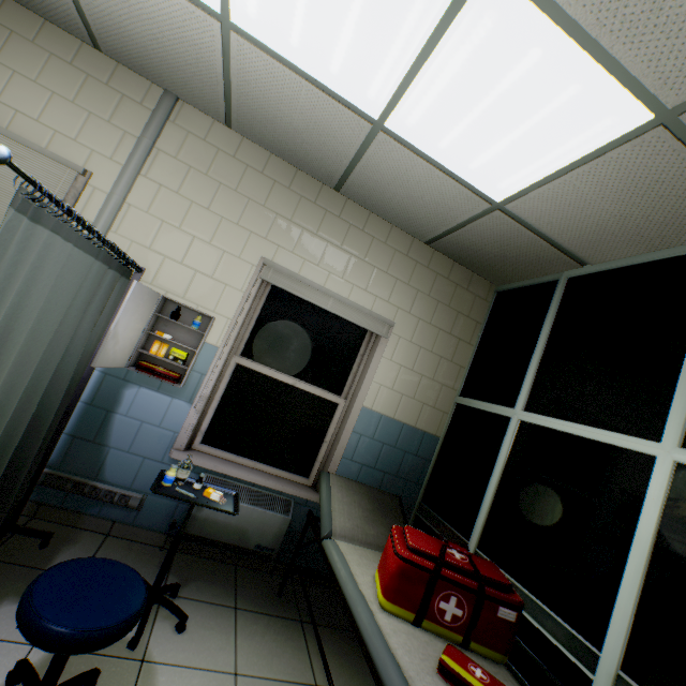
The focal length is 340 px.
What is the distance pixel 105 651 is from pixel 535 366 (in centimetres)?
323

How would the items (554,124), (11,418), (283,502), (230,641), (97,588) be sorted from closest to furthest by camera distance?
1. (97,588)
2. (11,418)
3. (554,124)
4. (230,641)
5. (283,502)

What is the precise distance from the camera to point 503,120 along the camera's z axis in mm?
1800

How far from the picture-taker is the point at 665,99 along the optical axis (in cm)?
142

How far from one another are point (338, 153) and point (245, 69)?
0.78 meters

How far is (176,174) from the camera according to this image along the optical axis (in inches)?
108

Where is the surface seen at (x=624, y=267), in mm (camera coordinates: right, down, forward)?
(2000, -537, 2438)

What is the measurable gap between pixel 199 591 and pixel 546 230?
3554mm

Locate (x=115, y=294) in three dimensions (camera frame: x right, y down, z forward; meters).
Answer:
(-1.40, -0.30, 2.11)

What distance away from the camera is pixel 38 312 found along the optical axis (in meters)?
1.36

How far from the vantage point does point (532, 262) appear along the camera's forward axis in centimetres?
294

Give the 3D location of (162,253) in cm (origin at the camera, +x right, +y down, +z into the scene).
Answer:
(-142, -71, 270)

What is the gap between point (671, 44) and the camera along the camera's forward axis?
4.11ft

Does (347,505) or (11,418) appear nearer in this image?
(11,418)

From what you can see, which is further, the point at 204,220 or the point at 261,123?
the point at 204,220

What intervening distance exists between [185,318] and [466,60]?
8.00ft

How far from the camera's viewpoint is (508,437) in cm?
269

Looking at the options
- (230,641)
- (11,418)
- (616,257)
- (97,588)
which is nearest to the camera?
(97,588)

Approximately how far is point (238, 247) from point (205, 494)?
1.90m

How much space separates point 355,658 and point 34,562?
7.07 feet

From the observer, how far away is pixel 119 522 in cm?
261

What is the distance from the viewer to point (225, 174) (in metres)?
2.85

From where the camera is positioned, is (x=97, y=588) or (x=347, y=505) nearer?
(x=97, y=588)
